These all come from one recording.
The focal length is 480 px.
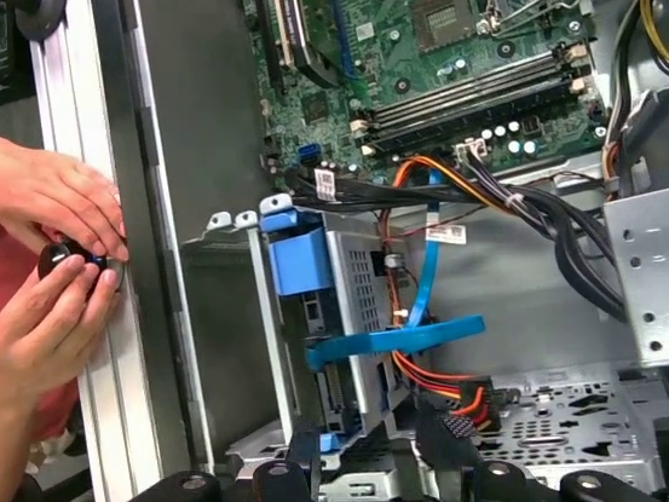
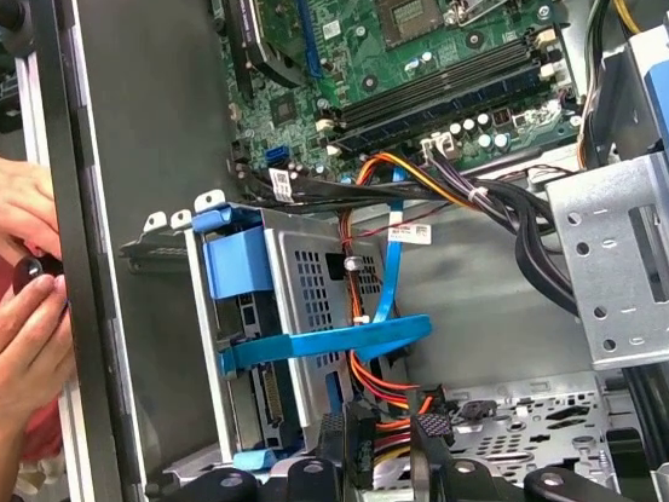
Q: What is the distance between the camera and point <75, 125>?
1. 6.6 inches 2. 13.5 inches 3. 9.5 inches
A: 3
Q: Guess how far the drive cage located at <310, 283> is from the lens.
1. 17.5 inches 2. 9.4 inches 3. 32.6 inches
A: 2
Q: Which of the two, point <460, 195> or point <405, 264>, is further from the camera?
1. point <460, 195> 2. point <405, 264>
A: 2
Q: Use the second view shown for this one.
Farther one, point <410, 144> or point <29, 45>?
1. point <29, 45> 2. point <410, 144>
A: 1
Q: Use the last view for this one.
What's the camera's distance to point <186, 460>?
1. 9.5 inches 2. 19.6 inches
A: 1
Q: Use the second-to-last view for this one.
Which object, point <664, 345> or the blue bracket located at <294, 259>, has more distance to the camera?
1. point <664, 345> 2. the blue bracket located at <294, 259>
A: 2
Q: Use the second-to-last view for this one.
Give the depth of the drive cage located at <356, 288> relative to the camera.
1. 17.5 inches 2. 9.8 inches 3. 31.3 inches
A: 2
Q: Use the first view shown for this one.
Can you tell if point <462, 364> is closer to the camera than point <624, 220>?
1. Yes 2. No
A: 2
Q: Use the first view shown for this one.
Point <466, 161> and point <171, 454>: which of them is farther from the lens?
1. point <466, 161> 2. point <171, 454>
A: 1
